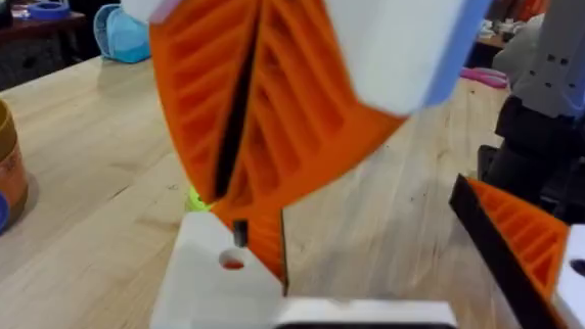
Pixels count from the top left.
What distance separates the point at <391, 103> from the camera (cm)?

8

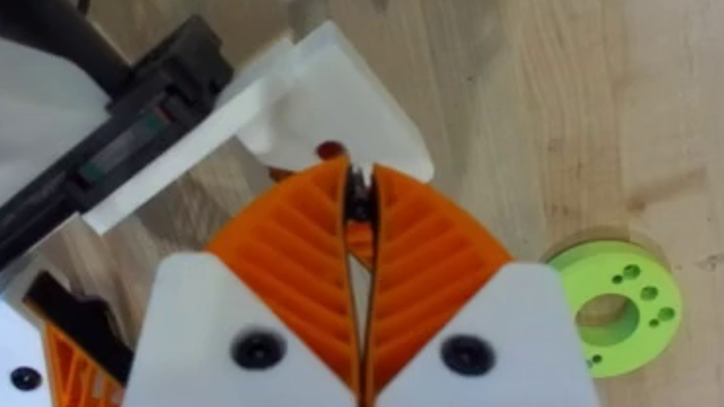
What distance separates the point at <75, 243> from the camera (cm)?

43

